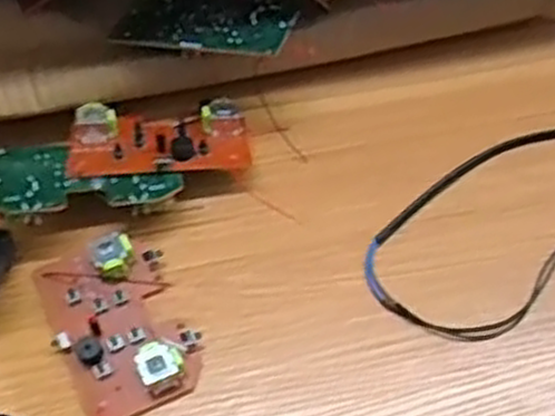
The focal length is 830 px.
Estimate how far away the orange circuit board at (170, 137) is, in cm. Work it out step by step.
Opposite edges: (69, 139), (248, 139)
Real size ≈ 9.4 cm
Size in pixels = 248 - 69 = 179 px
Distance = focal length * real size / size in pixels = 830 * 9.4 / 179 = 43.6 cm
